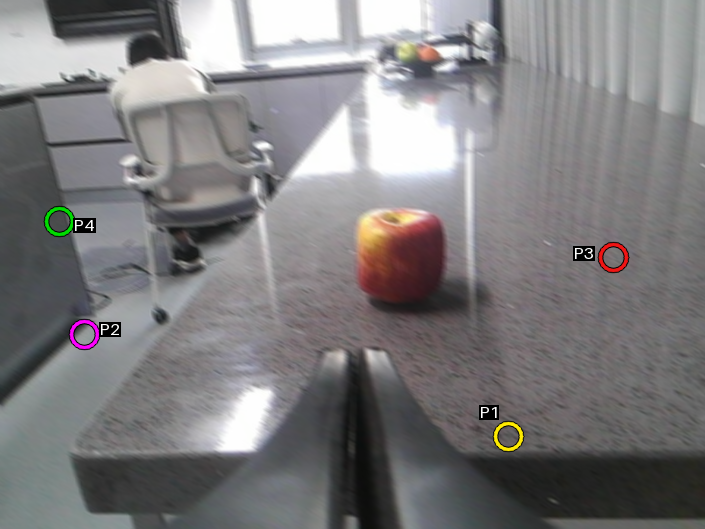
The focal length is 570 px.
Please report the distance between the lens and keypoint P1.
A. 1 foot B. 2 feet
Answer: A.
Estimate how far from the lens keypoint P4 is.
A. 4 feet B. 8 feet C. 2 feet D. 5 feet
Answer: B.
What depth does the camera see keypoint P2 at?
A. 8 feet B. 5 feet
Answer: A.
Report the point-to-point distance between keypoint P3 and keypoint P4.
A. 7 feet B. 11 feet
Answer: A.
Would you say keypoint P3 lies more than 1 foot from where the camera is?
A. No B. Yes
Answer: B.
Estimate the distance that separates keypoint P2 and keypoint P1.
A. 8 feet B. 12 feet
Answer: A.
